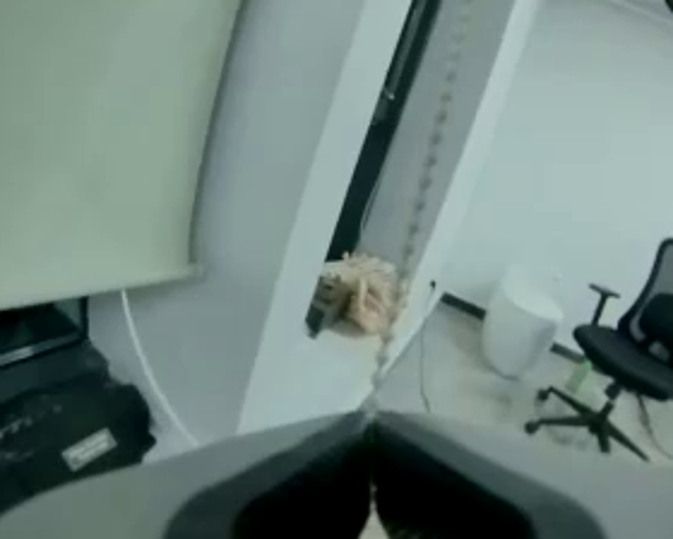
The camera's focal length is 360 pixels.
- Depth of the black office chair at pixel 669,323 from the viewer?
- 1.251 m.
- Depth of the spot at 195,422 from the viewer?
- 0.475 m.
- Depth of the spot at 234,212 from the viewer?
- 0.370 m.
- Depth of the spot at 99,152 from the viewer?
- 0.282 m.
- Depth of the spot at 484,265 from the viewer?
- 2.356 m.
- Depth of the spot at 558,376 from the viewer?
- 1.937 m.
